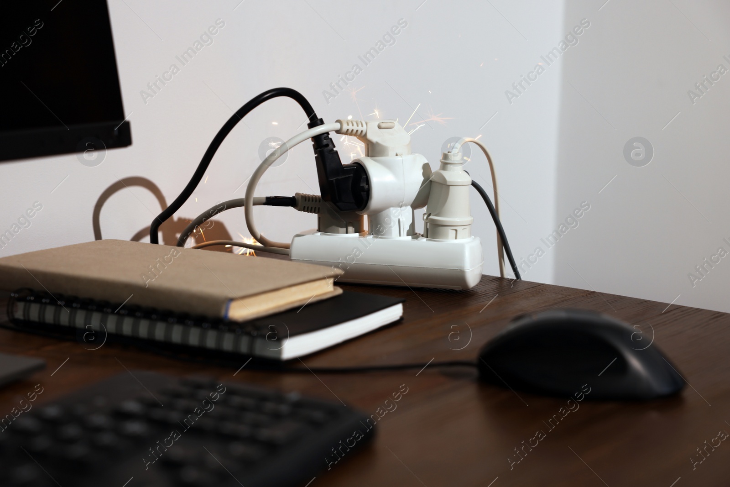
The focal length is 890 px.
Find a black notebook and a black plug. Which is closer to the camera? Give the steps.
Black notebook: at (209, 331), depth ≈ 49.9 cm
Black plug: at (339, 175), depth ≈ 65.8 cm
Comparison: 49.9 < 65.8
Closer to the camera: black notebook
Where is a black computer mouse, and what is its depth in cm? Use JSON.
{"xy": [578, 358], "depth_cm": 45.2}
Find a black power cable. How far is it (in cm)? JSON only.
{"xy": [217, 144], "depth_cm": 69.8}
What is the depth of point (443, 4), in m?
1.06
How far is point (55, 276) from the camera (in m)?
0.54
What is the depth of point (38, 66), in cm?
53.2
